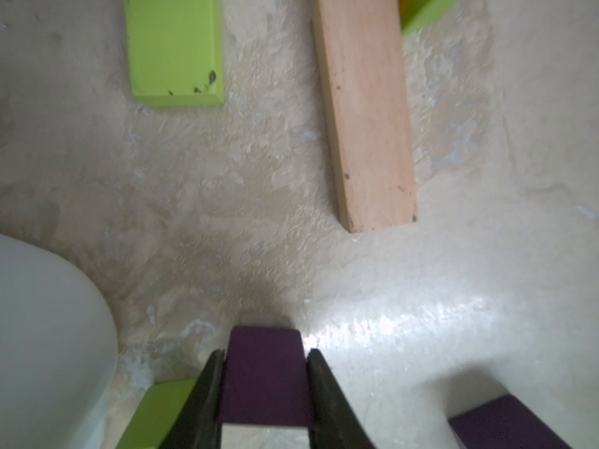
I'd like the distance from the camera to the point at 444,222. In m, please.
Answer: 0.111 m
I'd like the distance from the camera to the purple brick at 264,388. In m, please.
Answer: 0.080 m
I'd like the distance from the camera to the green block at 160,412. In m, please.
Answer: 0.097 m
